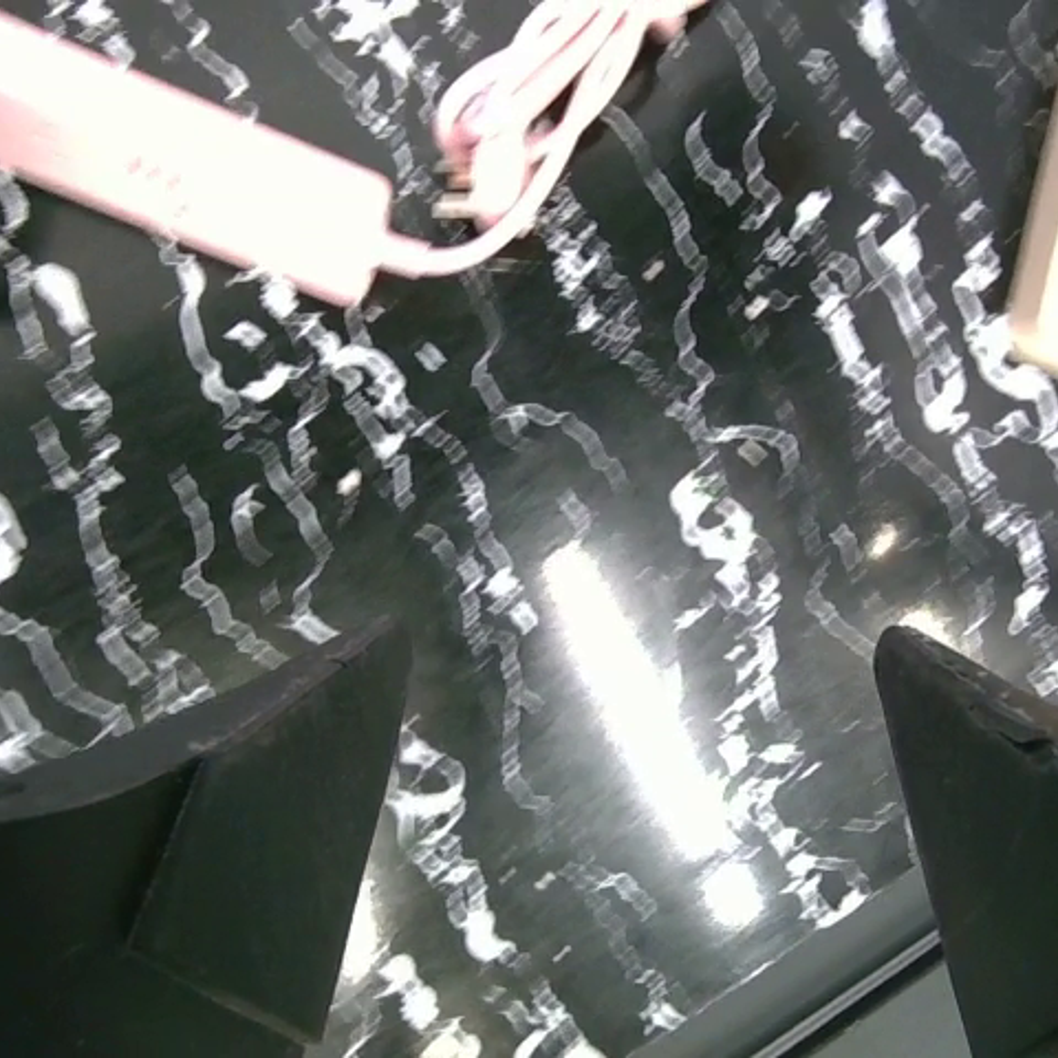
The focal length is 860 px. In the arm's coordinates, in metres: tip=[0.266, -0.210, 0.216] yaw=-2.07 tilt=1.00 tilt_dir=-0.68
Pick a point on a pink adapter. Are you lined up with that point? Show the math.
Pink adapter: at (42, 109)
Where the gripper would land, going straight down: (513, 636)
Gap right in the picture ≈ -0.163 m
Gap up in the picture ≈ 0.169 m
Picture right, in the arm's axes = (cos(yaw), sin(yaw)) = (cos(-2.07), sin(-2.07)) = (-0.479, -0.878)
Picture up, in the arm's axes = (-sin(yaw), cos(yaw)) = (0.878, -0.479)
Move = gap right × picture right + gap up × picture up = -0.163 × (-0.479, -0.878) + 0.169 × (0.878, -0.479) = (0.226, 0.062) m
Target = tip + move = (0.266, -0.210) + (0.226, 0.062) = (0.492, -0.148) m
Distance to move = √(0.226² + 0.062²) = 0.234 m
Lined up (within 0.02 m)? 0.234 ≥ 0.02, so no
